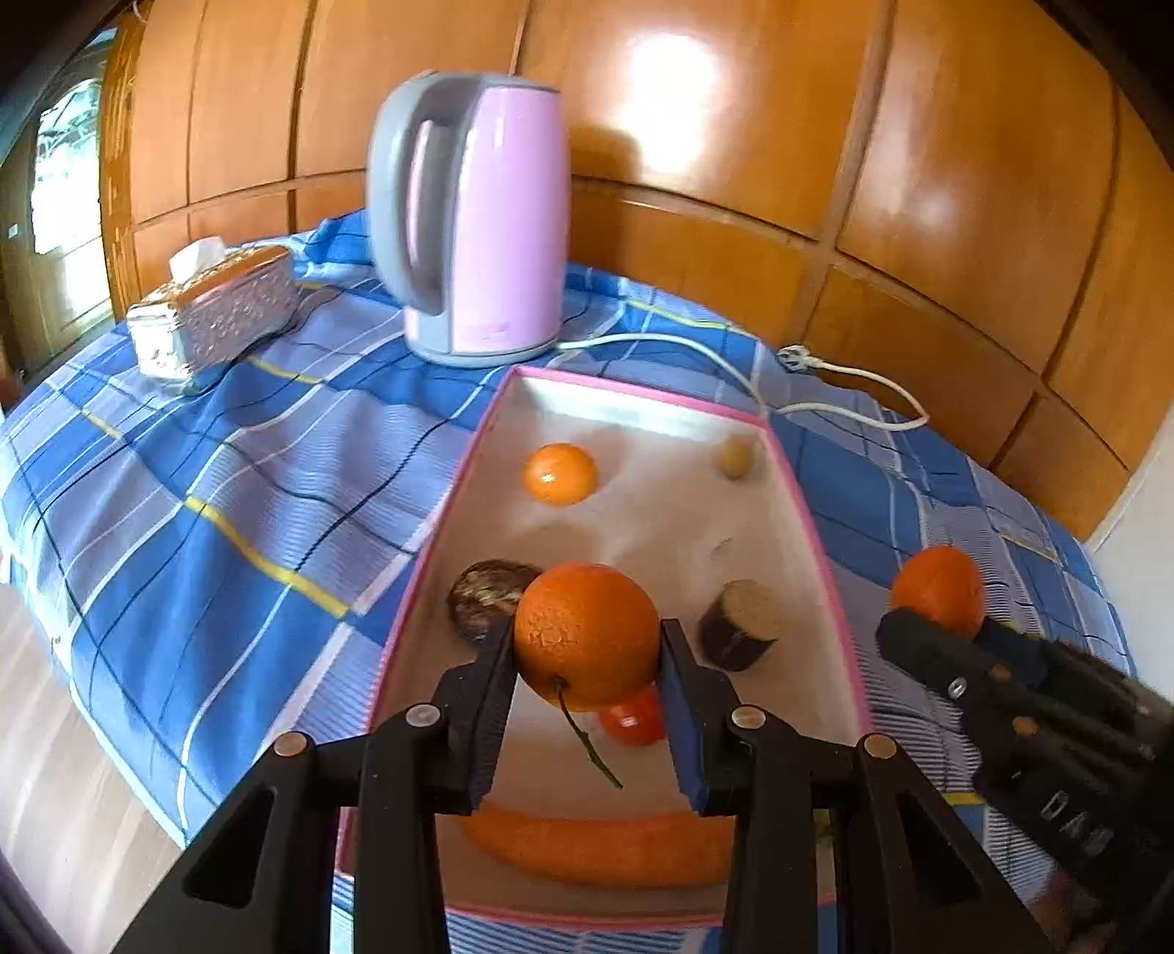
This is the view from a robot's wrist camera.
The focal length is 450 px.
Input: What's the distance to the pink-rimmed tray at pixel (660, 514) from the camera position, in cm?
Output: 25.7
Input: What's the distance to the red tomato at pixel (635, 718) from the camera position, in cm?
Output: 14.6
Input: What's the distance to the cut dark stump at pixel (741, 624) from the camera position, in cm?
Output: 17.6
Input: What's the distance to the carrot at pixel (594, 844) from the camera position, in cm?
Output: 11.0
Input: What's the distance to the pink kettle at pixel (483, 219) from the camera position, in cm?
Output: 26.7
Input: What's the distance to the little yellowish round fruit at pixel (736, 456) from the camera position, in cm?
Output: 28.6
